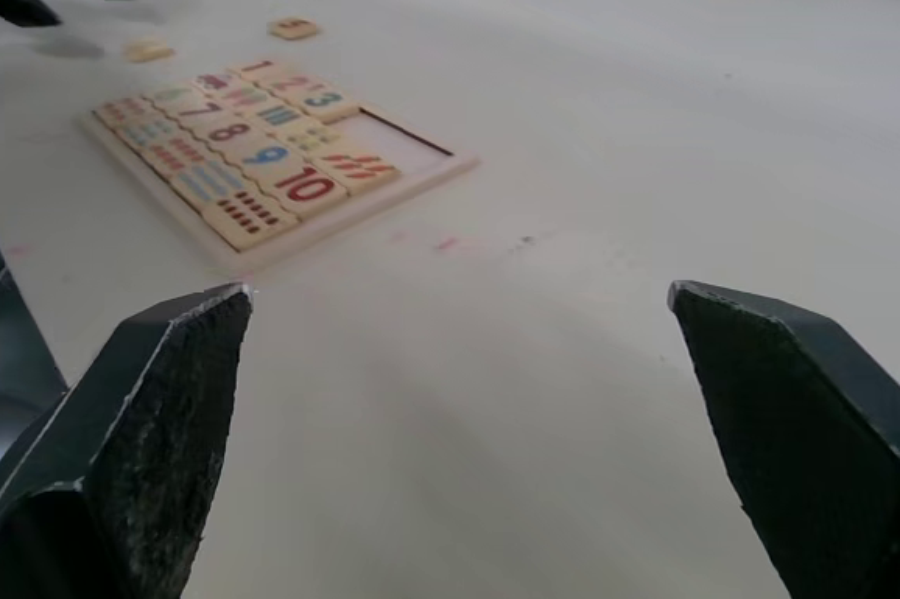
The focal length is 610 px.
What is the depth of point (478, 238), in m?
0.236
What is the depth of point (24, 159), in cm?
31.1
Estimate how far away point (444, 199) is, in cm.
25.9
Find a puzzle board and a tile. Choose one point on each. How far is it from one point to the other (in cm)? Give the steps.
Puzzle board: pixel (259, 154), depth: about 29.2 cm
Tile: pixel (125, 111), depth: about 34.4 cm
Gap across the image: about 9.7 cm
Depth gap = 34.4 - 29.2 = 5.2 cm
Straight-line distance = sqrt(gap across the image^2 + depth gap^2) = sqrt(9.7^2 + 5.2^2) = 11.0 cm
